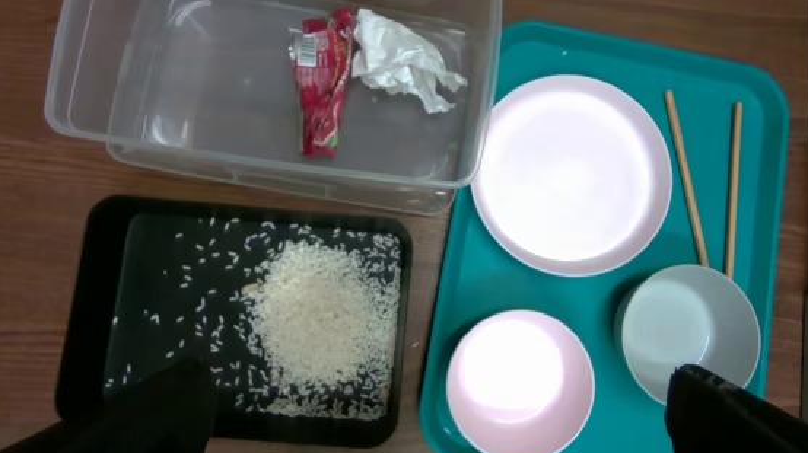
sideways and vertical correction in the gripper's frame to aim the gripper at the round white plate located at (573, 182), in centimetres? right by 12.3 cm, down by 9.7 cm
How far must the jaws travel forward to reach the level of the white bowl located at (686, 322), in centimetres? 27.8 cm
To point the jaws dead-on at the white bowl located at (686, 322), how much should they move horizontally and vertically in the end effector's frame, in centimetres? right by 22.5 cm, down by 20.9 cm
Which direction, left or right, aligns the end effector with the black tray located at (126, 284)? left
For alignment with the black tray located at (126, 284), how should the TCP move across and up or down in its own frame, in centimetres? left by 28.4 cm, down by 16.8 cm
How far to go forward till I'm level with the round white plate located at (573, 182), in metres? 0.346 m
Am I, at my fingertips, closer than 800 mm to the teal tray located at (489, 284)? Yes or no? yes
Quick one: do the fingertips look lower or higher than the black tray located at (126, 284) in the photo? lower
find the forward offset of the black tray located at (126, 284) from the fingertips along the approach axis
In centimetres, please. 27.8 cm
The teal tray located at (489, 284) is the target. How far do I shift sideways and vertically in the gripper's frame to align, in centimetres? right by 4.2 cm, down by 17.8 cm
